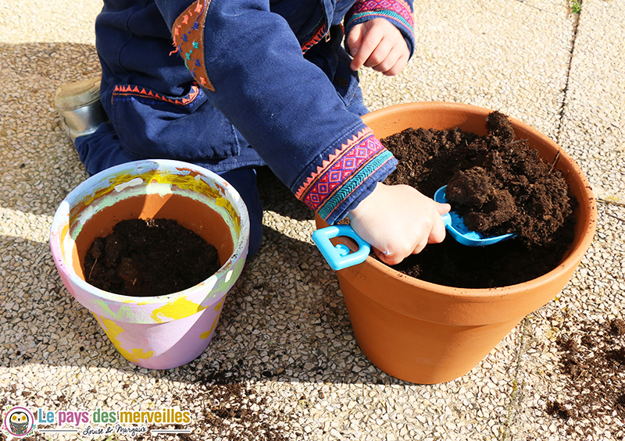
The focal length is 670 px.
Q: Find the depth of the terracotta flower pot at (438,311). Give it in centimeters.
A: Depth: 55.5 centimetres.
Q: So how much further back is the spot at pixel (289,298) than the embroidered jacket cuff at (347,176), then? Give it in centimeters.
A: Estimated 21.4 centimetres.
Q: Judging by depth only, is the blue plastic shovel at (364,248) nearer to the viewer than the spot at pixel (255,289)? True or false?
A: true
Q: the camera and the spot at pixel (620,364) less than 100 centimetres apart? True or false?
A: true
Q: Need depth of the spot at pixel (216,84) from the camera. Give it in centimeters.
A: The camera is 54.6 centimetres from the spot at pixel (216,84).
